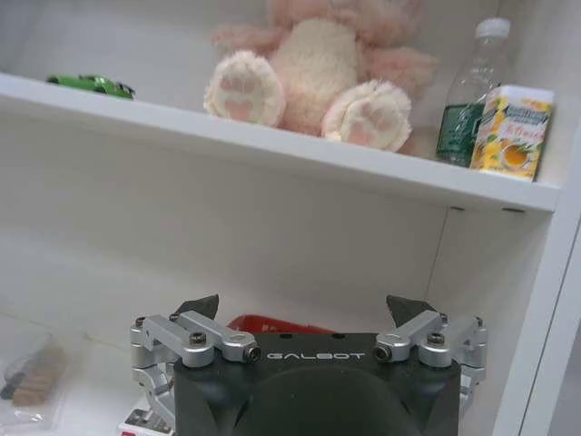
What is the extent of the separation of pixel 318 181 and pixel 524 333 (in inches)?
12.34

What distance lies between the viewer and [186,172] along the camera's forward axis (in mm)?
536

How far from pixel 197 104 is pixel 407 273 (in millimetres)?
395

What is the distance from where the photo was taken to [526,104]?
29.0 centimetres

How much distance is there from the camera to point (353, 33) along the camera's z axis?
393mm

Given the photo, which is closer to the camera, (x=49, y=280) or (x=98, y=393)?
(x=98, y=393)

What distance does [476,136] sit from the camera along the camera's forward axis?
1.188 ft

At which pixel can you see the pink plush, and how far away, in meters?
(318, 64), 0.368 meters

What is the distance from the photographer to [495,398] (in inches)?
11.09

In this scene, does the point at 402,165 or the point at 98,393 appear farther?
the point at 98,393

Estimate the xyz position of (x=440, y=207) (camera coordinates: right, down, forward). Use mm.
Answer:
(214, -17, 497)

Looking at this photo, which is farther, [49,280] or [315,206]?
[49,280]

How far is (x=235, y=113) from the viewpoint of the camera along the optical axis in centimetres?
30.7

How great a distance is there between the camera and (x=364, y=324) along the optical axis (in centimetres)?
51.8

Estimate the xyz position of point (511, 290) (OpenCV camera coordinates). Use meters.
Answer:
(0.186, 0.059, 0.293)

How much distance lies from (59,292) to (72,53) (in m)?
0.382

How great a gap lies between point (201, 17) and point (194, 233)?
0.322 m

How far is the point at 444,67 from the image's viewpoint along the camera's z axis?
484 mm
